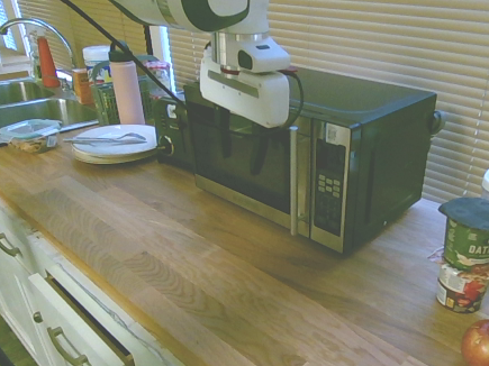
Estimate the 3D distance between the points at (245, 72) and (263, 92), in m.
0.043
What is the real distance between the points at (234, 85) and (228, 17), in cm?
14.0
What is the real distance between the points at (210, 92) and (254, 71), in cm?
15.6
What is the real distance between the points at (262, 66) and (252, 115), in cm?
8.4
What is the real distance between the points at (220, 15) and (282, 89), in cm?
13.1
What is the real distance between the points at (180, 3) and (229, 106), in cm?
20.0
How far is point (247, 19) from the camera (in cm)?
61.8
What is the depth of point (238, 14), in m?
0.574
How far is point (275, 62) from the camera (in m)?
0.622
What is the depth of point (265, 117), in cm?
65.1
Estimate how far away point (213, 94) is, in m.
0.745
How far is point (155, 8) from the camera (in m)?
0.567
